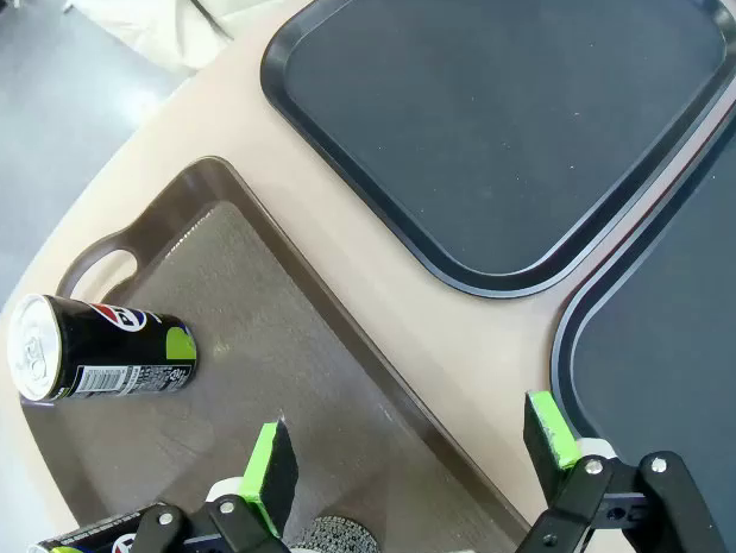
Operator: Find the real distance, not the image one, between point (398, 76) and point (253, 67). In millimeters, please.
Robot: 113
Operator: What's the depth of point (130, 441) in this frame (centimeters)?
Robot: 26.7
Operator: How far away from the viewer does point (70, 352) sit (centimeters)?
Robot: 15.9
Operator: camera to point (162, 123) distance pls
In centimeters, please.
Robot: 30.3
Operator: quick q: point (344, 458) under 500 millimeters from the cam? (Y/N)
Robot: Y
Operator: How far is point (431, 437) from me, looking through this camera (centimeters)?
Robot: 22.6
